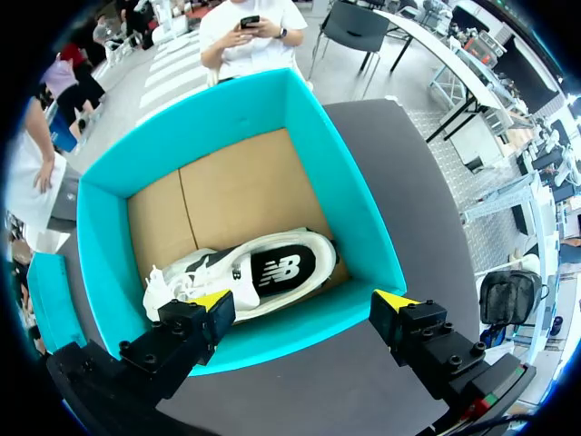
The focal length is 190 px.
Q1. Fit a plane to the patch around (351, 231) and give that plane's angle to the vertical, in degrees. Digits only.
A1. 0

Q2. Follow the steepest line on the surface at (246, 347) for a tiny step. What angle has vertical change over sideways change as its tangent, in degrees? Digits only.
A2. 88

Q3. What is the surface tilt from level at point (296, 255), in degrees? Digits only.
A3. 6

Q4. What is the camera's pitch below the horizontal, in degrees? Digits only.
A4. 78

